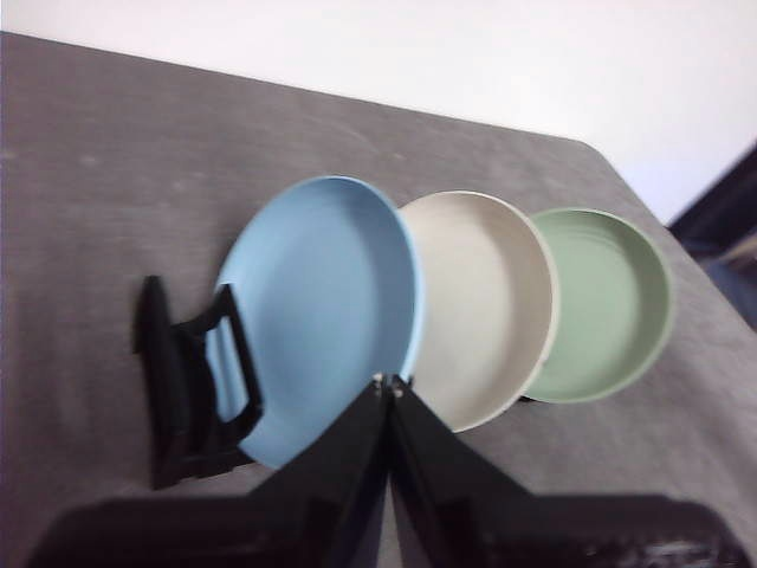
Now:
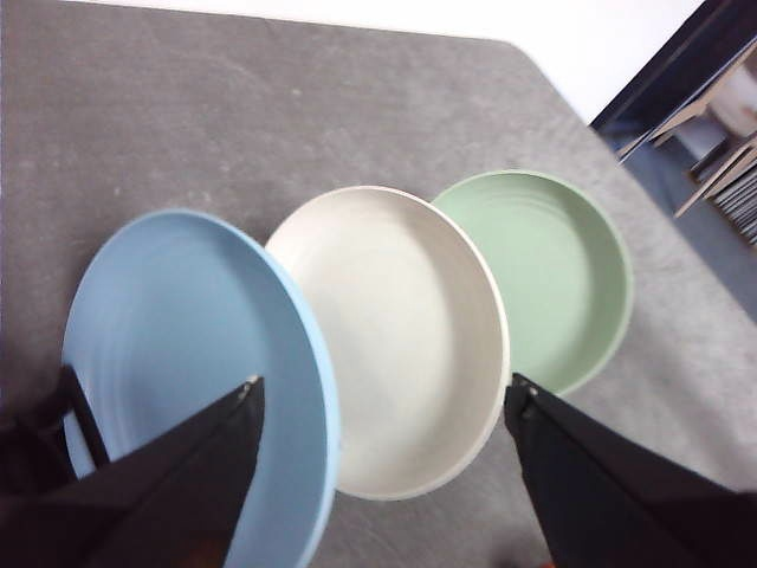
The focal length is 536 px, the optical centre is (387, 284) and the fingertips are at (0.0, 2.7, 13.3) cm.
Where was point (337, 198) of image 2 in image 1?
[434, 200]
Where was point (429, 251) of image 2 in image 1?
[502, 248]
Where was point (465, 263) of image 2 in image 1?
[531, 255]
